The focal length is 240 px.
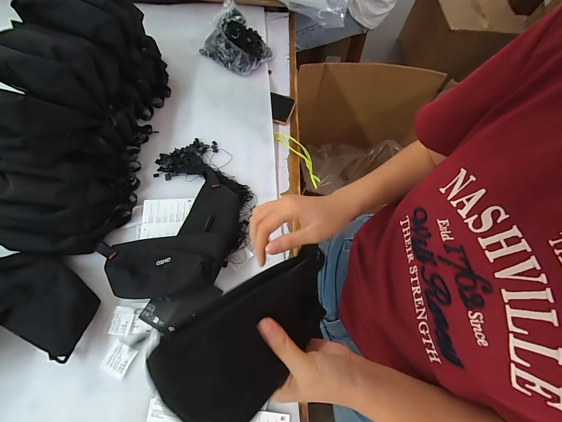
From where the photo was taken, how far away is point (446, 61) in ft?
4.754

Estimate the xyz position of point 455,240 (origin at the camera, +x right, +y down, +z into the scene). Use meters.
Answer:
(0.163, 0.027, 0.222)

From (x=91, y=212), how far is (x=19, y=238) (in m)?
0.113

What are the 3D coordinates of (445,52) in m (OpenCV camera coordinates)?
(0.994, -0.955, 1.434)

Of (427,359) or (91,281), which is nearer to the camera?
(427,359)

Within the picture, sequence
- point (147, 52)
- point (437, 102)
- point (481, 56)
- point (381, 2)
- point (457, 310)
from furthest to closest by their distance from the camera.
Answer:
point (481, 56), point (381, 2), point (147, 52), point (437, 102), point (457, 310)

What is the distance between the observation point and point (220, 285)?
0.396m

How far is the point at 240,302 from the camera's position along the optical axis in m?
0.196

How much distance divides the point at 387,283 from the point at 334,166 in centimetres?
95.0

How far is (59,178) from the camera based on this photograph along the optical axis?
0.377 meters

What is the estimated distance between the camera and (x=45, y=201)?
1.236ft

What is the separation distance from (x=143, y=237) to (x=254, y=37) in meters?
0.512

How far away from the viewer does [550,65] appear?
0.179m

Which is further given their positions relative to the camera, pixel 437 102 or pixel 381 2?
pixel 381 2

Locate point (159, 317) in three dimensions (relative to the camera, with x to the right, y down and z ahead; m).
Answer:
(-0.184, 0.161, 0.361)

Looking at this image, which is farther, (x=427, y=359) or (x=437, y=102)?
(x=437, y=102)

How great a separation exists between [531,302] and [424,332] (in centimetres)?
10.6

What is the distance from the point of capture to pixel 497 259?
0.196 metres

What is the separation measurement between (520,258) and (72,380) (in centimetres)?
55.3

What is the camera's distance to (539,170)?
0.175 metres

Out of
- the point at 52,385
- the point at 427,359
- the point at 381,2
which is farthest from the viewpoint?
the point at 381,2

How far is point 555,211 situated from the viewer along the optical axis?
0.168 metres

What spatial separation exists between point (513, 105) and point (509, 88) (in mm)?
16
